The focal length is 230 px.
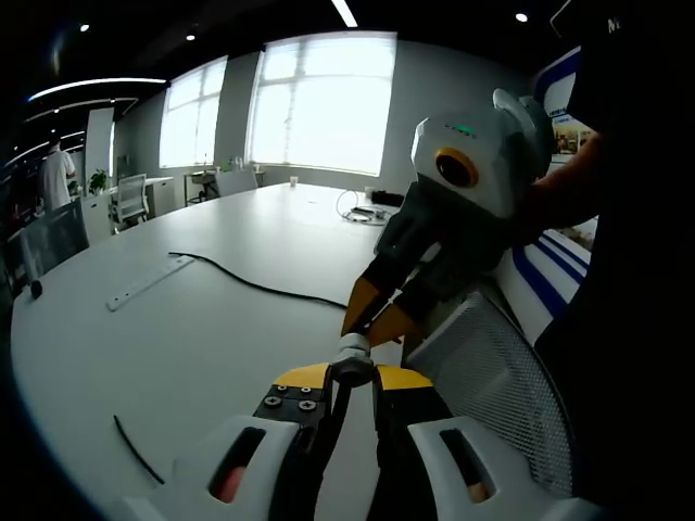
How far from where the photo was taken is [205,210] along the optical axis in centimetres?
98.7

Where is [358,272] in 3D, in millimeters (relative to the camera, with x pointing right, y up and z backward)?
(19, -24, -603)

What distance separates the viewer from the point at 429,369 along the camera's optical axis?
0.958ft

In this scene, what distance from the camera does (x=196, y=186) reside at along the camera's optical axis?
2.86 m

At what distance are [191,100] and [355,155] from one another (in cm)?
328.7

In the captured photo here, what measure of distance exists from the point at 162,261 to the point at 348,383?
0.68 metres

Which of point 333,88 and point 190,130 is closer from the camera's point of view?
point 333,88

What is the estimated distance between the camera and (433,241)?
16.9cm

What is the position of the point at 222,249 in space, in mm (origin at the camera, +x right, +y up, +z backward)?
(-393, 44, -619)

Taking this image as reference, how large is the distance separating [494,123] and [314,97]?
286.1cm

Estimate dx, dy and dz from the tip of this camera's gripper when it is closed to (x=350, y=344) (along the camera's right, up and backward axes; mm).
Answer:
(-4, 12, -11)

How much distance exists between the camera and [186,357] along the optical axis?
0.27m

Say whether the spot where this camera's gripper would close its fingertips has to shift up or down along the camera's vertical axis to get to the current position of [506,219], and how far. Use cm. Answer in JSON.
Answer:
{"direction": "up", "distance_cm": 8.5}

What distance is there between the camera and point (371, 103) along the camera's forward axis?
206.2cm

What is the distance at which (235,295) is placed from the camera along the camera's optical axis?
43.6 centimetres

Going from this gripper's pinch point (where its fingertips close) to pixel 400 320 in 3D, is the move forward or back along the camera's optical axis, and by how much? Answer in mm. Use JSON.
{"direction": "forward", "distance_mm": 32}

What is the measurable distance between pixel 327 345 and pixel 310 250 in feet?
1.26

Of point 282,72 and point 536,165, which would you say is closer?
point 536,165

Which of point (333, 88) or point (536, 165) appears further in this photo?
point (333, 88)

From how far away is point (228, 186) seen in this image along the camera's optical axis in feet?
4.67

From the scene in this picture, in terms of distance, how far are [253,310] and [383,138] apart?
7.552 feet

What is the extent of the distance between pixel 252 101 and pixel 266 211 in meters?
2.45

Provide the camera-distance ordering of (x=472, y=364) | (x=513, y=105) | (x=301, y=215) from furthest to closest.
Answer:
(x=301, y=215)
(x=472, y=364)
(x=513, y=105)

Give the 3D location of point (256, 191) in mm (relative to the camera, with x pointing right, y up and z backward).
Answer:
(-696, 529, -1529)

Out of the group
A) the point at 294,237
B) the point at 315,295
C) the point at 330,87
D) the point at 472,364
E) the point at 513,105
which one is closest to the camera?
the point at 513,105

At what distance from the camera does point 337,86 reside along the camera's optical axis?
206.1 cm

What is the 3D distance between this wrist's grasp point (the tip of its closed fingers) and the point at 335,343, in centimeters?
26.4
